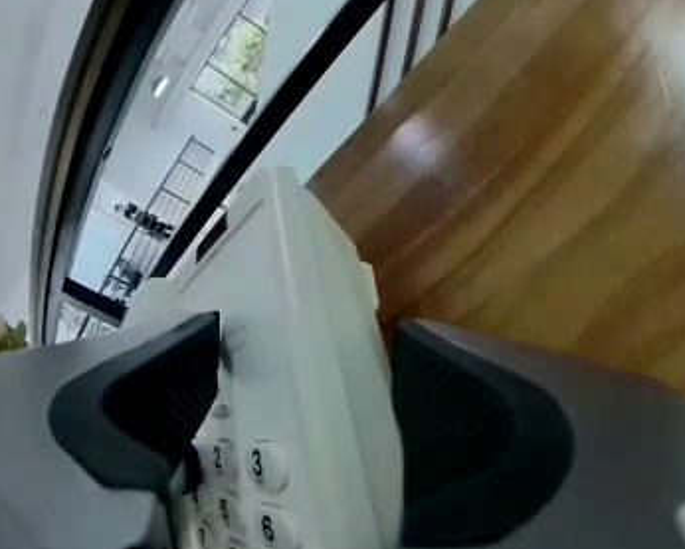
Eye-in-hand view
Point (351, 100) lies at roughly 1.76 meters from the camera.
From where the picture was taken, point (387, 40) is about 1.52 meters away.
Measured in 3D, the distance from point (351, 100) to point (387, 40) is 0.47 meters.
